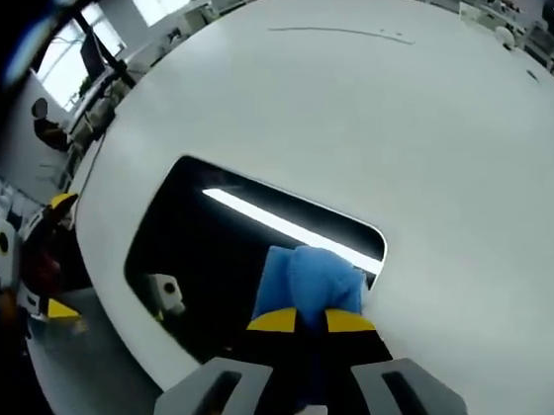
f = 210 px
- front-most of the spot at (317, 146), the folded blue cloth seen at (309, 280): The folded blue cloth seen at (309, 280)
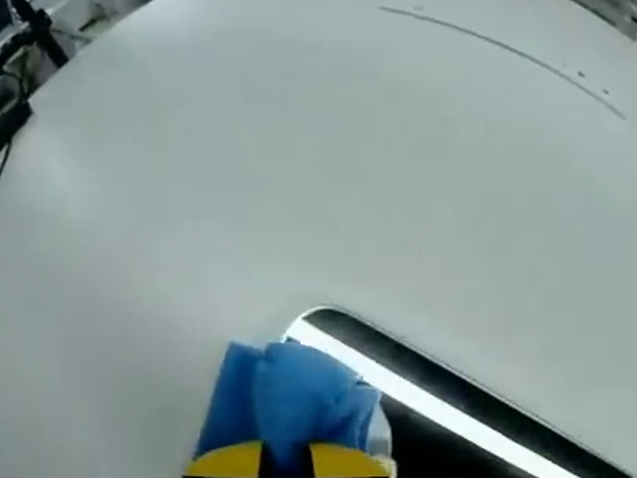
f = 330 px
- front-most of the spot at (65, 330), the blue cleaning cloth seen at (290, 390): The blue cleaning cloth seen at (290, 390)
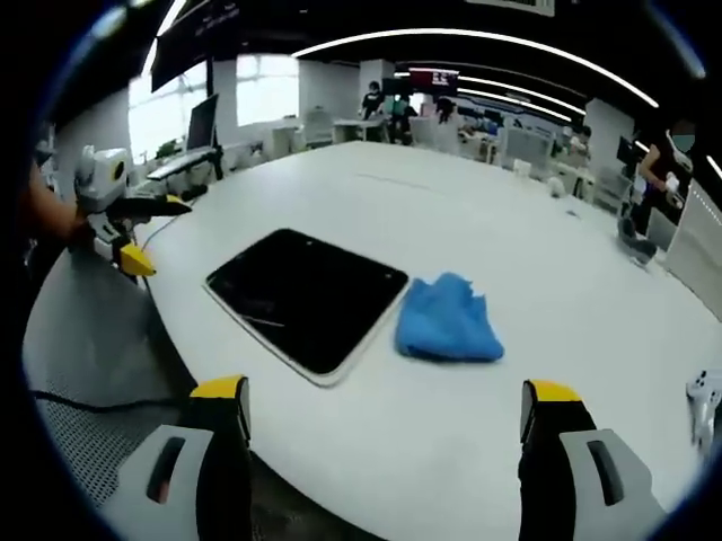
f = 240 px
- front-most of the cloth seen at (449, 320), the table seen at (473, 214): The cloth
